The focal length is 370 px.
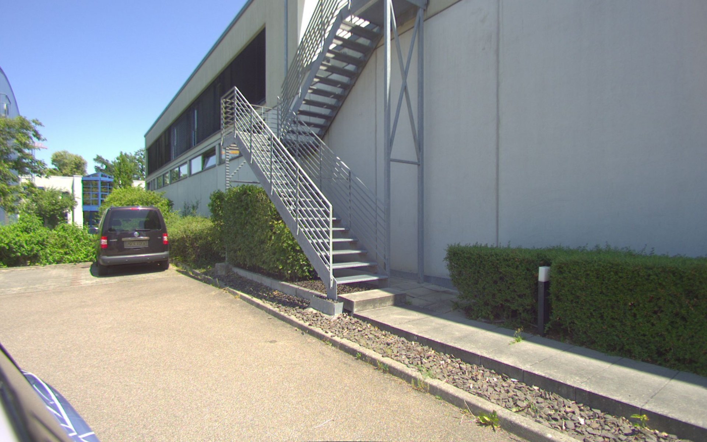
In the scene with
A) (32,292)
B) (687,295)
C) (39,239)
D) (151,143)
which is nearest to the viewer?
(687,295)

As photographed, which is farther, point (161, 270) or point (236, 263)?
point (161, 270)

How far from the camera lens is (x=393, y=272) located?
7546mm

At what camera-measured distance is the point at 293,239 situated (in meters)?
6.19

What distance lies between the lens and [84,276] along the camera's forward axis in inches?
397

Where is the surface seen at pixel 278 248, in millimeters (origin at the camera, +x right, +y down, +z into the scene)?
(-1272, 501, 6684)

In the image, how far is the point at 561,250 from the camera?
4.69m

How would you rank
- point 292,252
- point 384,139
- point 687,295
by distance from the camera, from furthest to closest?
point 292,252
point 384,139
point 687,295

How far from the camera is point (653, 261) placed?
3.38 m

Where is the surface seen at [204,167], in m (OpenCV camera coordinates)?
(-7.67, -2.74, 19.65)

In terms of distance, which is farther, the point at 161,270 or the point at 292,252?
the point at 161,270

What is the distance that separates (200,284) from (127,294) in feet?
4.86

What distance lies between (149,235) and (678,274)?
10.8 m

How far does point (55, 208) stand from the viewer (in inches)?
1855

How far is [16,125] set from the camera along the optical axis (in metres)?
13.8

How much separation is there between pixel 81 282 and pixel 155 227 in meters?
2.20

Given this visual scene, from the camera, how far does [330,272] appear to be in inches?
216

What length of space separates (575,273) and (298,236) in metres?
3.90

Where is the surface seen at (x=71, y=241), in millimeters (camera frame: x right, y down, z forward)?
(-9613, 751, 12800)

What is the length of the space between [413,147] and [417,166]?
0.38 m

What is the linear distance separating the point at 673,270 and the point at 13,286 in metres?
12.2

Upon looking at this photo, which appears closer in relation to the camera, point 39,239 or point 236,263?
point 236,263

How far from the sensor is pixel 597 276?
3471 millimetres
